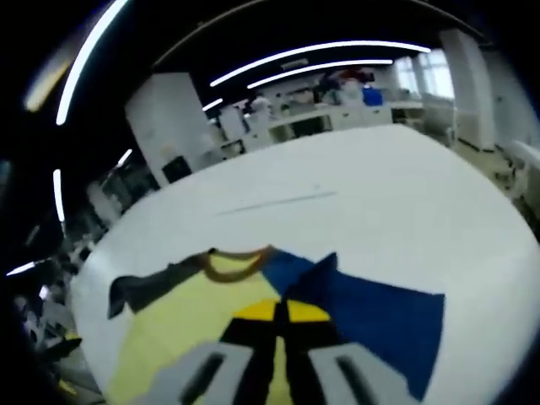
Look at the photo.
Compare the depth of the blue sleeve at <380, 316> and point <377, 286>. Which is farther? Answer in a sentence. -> The farther one is point <377, 286>.
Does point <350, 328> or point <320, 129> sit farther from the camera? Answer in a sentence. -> I think point <320, 129>.
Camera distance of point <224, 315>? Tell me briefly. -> About 20.5cm from the camera.
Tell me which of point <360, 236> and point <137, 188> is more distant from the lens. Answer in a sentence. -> Point <137, 188>, it's more distant.
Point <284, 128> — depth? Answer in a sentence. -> I'd estimate 263.1cm.
